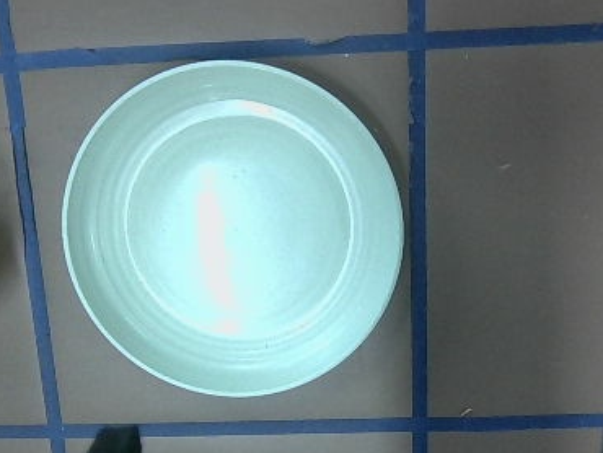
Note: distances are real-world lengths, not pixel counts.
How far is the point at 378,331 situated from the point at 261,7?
205 mm

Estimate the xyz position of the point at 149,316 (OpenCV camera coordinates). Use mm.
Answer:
(-93, 55, 465)

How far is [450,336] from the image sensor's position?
469mm

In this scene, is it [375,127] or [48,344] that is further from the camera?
[48,344]

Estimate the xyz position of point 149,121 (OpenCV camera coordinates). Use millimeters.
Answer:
(-87, -60, 440)

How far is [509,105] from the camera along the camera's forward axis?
439 mm

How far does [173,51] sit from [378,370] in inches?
9.05

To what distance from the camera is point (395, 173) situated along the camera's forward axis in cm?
45.1

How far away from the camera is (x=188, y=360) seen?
46.6cm

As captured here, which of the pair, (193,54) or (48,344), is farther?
(48,344)

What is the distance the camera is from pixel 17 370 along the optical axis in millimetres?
494

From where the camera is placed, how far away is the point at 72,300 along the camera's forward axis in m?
0.481

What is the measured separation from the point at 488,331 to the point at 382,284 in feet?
0.257

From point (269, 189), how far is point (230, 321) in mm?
86

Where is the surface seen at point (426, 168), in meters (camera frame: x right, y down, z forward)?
(0.073, -0.034, 0.450)

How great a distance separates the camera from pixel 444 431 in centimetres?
48.2

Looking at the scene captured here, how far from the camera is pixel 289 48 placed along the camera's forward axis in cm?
44.1

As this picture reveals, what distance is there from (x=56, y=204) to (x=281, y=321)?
155 mm

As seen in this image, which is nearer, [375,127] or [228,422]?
[375,127]

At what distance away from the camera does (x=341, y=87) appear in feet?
1.455
